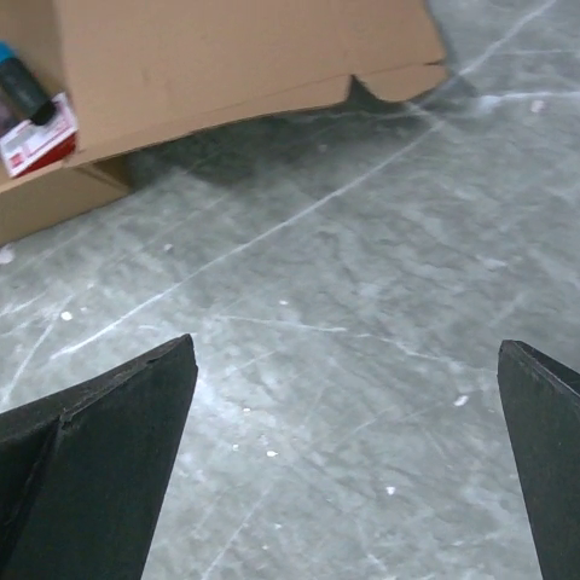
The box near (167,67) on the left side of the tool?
Yes.

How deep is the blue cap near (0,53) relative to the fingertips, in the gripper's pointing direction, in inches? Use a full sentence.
The gripper's remaining advance to be level with the blue cap near (0,53) is 12.9 inches.

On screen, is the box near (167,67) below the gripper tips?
No.

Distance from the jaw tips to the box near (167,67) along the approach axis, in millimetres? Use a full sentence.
Along the tool axis, the box near (167,67) sits beyond the tool tip by 244 millimetres.

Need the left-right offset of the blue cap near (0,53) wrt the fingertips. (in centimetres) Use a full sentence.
Measured sideways from the fingers, the position of the blue cap near (0,53) is 28.9 centimetres left.

